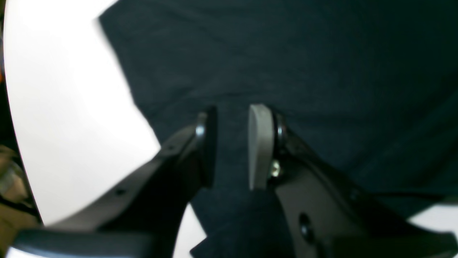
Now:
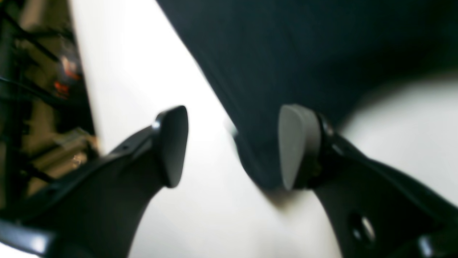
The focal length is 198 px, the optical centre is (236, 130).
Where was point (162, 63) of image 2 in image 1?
[107, 108]
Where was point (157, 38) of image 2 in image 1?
[96, 70]
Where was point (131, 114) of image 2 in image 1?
[71, 168]
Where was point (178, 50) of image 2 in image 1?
[128, 95]
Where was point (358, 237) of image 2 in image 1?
on the gripper
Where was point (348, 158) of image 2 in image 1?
on the gripper
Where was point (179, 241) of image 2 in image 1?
out of view
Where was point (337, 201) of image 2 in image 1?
on the gripper
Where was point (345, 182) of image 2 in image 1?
on the gripper
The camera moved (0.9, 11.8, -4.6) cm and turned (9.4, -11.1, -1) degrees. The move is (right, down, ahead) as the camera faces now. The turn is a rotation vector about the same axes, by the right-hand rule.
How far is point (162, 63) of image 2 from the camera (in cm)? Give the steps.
Same point in image 1: (107, 108)
Lens distortion: small
Corrected for the turn = (107, 108) rotated by (-9.4, 11.1, 1) degrees = (157, 140)
Disparity in y = 140 - 63 = 77 px
Pixels from centre = 140 - 130 = 10 px
Depth = (focal length × move down - pixels from centre × move ahead) / disparity = (198 × 11.8 - 10 × (-4.6)) / 77 = (2336.4 - (-46)) / 77 = 2382.4 / 77 = 30.9 cm
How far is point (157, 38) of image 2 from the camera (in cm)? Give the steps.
Same point in image 1: (96, 70)
Lens distortion: small
Corrected for the turn = (96, 70) rotated by (-9.4, 11.1, 1) degrees = (151, 107)
Disparity in y = 107 - 38 = 69 px
Pixels from centre = 107 - 130 = -23 px
Depth = (focal length × move down - pixels from centre × move ahead) / disparity = (198 × 11.8 - (-23) × (-4.6)) / 69 = (2336.4 - 105.8) / 69 = 2230.6 / 69 = 32.3 cm
